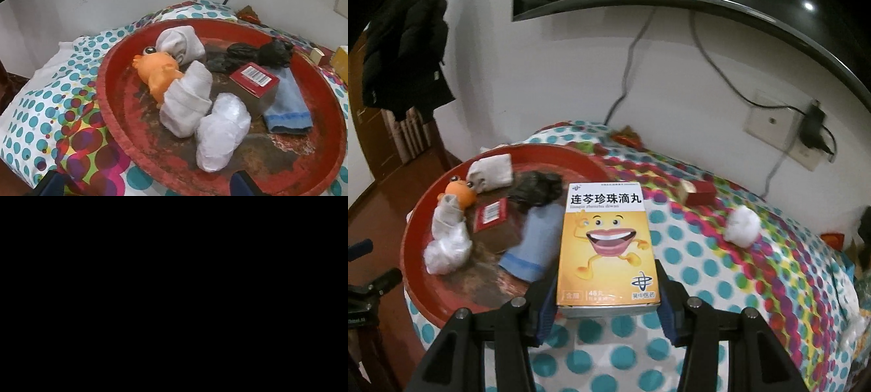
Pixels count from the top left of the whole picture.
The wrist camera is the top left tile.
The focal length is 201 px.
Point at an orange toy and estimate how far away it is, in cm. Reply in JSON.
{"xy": [158, 71], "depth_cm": 20.7}
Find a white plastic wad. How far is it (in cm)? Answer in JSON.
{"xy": [222, 131], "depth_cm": 15.8}
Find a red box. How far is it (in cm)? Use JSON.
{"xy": [254, 81], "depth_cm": 19.4}
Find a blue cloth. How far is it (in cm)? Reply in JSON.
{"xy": [287, 105], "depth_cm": 20.0}
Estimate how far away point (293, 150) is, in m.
0.187
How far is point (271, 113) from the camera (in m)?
0.210
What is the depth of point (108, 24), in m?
0.633
